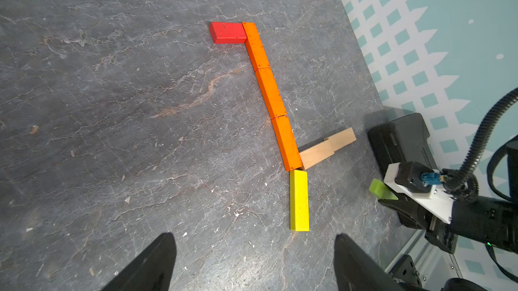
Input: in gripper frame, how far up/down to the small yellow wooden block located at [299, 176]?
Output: Go 11.6 cm down.
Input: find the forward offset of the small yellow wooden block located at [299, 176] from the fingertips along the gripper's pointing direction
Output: Looks like 20.0 cm.
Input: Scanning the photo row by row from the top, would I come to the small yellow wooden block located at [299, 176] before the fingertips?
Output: Yes.
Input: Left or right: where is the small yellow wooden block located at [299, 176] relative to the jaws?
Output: I'm going with right.
